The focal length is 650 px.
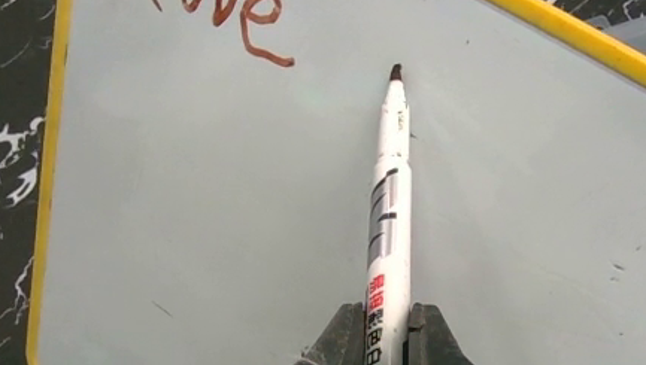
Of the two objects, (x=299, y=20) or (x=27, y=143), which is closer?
(x=299, y=20)

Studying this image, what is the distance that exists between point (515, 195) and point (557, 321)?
0.041m

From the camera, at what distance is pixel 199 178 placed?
23.9 centimetres

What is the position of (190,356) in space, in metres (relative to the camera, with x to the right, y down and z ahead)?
(-0.054, 0.072, 0.271)

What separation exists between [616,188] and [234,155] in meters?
0.125

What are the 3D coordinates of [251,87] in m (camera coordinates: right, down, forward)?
(-0.022, -0.030, 0.215)

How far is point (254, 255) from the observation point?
9.34 inches

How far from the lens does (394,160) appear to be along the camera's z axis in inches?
6.41

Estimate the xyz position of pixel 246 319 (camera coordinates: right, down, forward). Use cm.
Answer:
(-2.8, 5.2, 24.9)

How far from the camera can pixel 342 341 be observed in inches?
4.43

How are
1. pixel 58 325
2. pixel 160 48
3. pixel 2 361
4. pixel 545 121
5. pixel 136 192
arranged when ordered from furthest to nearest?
pixel 2 361
pixel 58 325
pixel 136 192
pixel 160 48
pixel 545 121

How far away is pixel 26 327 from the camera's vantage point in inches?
15.17

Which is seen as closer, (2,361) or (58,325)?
(58,325)

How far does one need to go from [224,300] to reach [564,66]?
153 mm

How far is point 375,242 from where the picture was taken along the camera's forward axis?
5.90 inches

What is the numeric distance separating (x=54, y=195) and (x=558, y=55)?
0.211 meters

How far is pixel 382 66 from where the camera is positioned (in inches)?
7.42

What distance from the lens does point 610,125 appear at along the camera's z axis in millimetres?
159

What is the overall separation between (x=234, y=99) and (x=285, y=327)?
84mm

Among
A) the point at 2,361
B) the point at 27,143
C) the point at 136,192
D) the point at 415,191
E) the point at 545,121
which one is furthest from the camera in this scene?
the point at 27,143

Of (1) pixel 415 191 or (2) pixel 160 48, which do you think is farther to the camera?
(2) pixel 160 48

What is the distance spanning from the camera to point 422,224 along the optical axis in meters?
0.197

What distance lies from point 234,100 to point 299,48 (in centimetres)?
3.1
